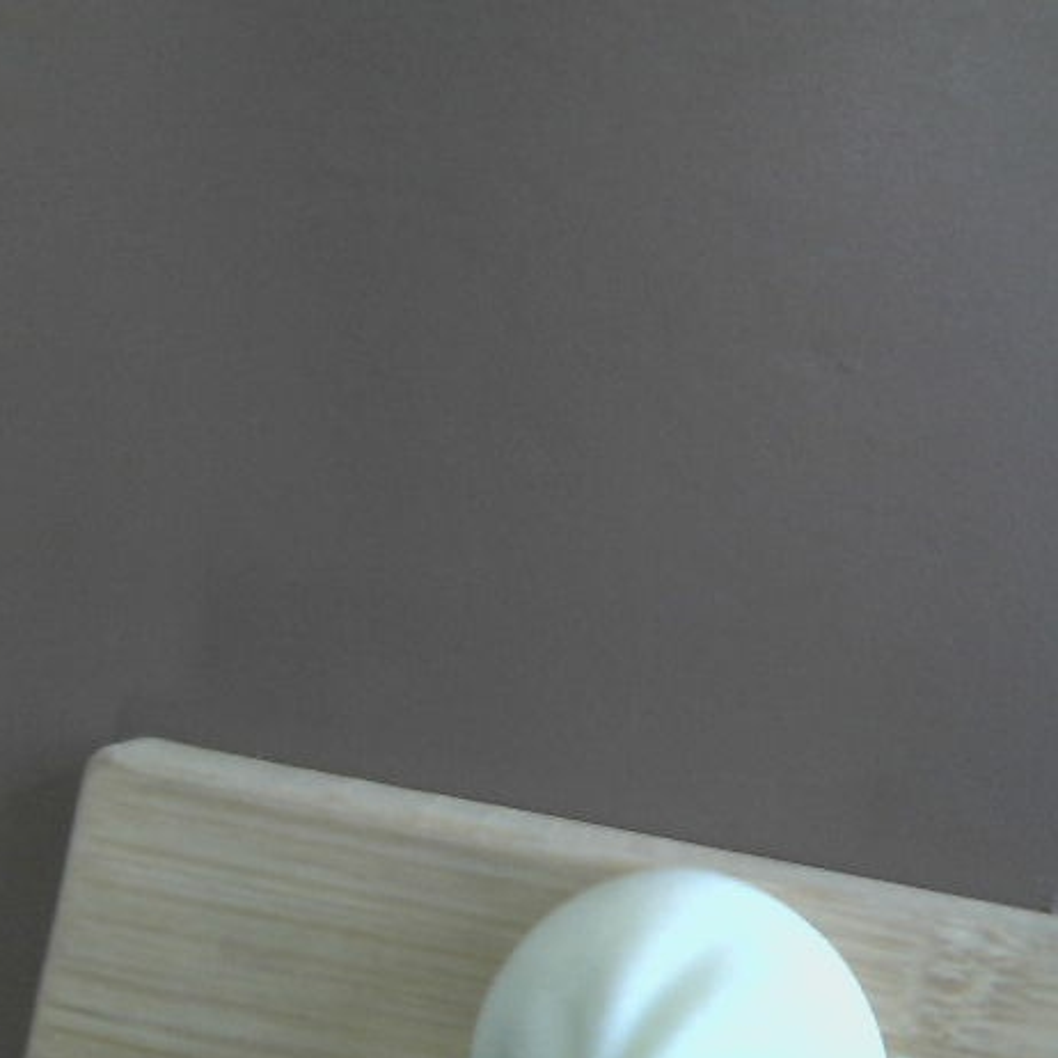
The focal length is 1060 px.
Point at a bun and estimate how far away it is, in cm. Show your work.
Location: (683, 988)
Edge pixels: (493, 983), (859, 983)
Span in the image = 859 - 493 = 366 px
Real span ≈ 5.2 cm
Depth = focal length * real span / span in the image = 1060 * 5.2 / 366 = 15.1 cm
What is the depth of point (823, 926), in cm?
16.8
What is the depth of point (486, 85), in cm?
19.4
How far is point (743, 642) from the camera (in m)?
0.187
